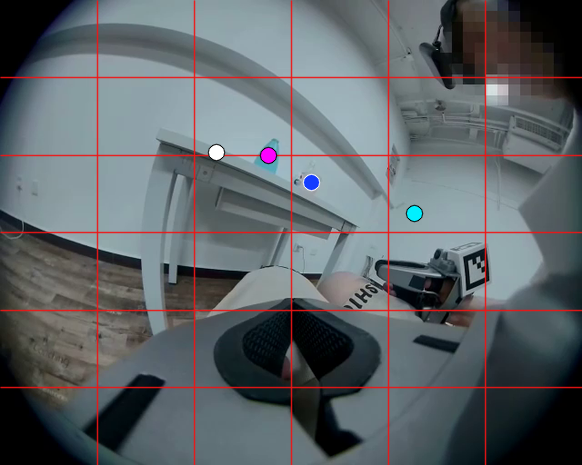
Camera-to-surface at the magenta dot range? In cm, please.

Roughly 39.5 cm.

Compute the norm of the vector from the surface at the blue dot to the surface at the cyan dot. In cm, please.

Roughly 236.4 cm.

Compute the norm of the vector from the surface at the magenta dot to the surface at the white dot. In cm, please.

Roughly 19.2 cm.

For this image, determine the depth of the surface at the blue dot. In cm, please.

Roughly 52.1 cm.

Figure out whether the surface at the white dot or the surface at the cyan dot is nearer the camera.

The surface at the white dot.

